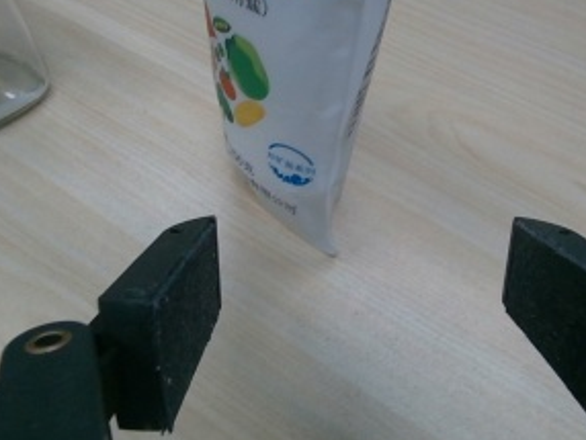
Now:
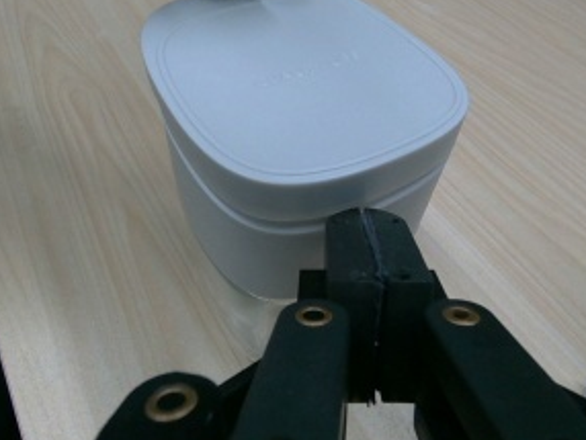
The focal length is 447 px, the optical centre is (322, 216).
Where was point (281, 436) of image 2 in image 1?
on the gripper
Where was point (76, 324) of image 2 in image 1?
out of view
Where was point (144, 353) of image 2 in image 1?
out of view
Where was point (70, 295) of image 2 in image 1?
out of view
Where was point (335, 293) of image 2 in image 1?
on the gripper
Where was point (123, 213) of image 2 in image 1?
out of view
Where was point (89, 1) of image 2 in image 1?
out of view
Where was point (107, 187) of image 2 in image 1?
out of view
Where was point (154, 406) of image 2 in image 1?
on the gripper
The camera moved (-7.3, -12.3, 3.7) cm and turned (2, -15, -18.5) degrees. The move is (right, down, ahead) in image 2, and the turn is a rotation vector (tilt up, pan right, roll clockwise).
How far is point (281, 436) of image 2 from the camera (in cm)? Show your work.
Same point in image 1: it moves with the camera, so can't triangulate
Estimated depth ~ 4.8 cm
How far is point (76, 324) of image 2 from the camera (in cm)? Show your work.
Same point in image 1: out of view, so can't triangulate
Estimated depth ~ 18.7 cm
